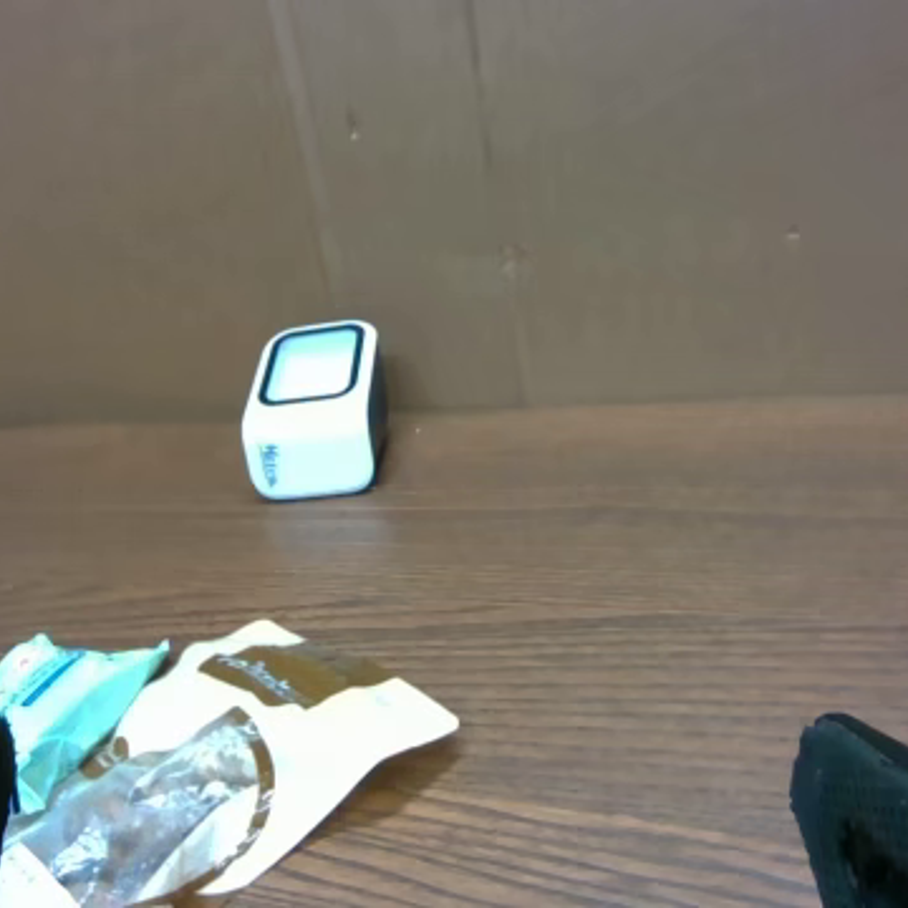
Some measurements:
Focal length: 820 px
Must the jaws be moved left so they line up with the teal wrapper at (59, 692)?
yes
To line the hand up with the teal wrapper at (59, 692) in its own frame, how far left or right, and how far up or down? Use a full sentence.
The sideways and vertical offset from the gripper's axis to the teal wrapper at (59, 692) is 6.4 in to the left and 7.3 in down.
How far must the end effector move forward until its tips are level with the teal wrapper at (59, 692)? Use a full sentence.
Measured along the approach axis, the fingertips are short of the teal wrapper at (59, 692) by 8.7 in.
